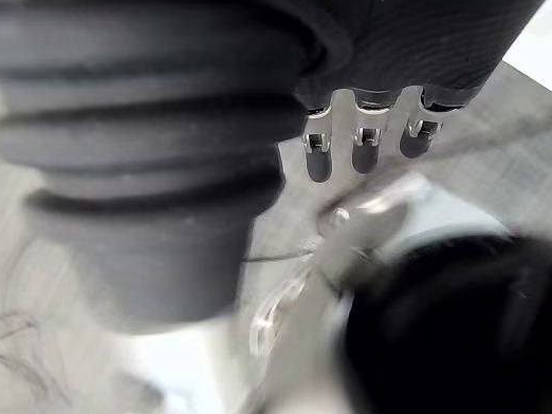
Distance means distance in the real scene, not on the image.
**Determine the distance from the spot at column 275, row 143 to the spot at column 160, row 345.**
Approx. 91 mm

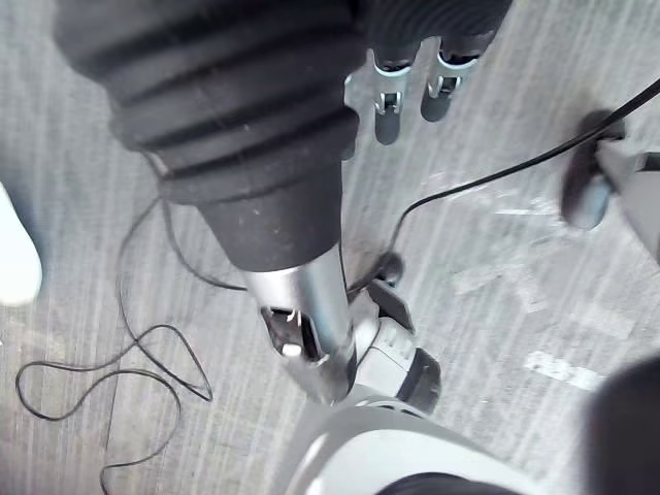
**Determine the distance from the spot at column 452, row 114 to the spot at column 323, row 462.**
Approx. 612 mm

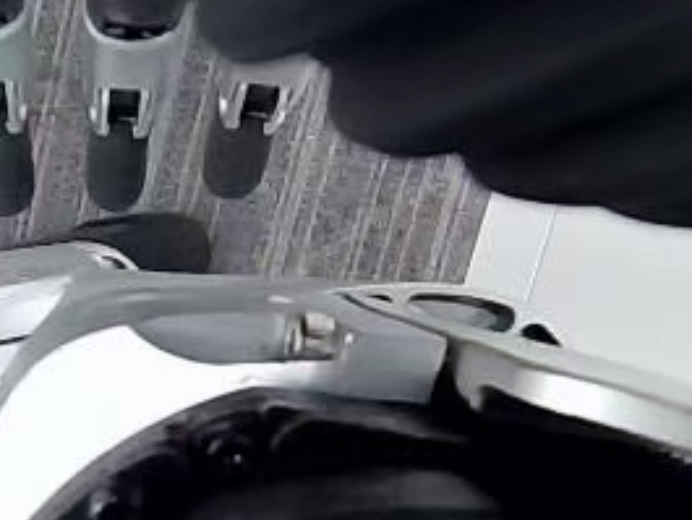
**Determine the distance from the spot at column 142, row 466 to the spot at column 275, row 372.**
Approx. 47 mm

